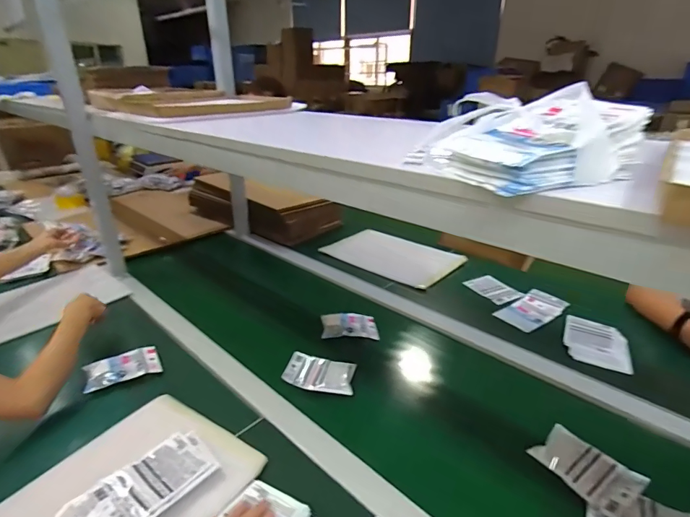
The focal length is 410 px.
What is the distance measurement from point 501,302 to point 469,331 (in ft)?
0.567

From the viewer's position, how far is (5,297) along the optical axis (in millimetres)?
1127

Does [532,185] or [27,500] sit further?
[27,500]

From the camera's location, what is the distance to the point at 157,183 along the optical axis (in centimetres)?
195.7

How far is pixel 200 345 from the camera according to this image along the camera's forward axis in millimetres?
1146

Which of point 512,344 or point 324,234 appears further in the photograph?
point 324,234

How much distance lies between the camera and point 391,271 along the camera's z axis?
4.101 ft

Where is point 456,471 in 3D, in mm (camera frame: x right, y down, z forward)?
(203, 385, 736)

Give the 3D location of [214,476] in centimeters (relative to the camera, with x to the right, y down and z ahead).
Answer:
(-18.7, 31.4, 58.7)

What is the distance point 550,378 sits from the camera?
81.4 centimetres

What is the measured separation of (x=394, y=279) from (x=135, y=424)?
0.779 m

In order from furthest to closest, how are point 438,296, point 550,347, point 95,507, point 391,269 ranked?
point 391,269
point 438,296
point 550,347
point 95,507

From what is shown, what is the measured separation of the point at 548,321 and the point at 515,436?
0.339 m

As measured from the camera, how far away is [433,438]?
2.527 ft

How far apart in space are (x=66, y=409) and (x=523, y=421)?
83.8 centimetres

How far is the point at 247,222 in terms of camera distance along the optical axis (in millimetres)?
1430

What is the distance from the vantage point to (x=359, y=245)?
1315 mm

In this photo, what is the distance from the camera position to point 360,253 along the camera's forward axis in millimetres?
1299

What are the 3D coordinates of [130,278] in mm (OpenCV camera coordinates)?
(-597, 55, 1132)

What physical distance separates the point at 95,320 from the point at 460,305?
844mm

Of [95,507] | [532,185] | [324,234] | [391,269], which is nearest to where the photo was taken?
[532,185]

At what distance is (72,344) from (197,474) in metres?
0.422

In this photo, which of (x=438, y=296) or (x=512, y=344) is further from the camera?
(x=438, y=296)
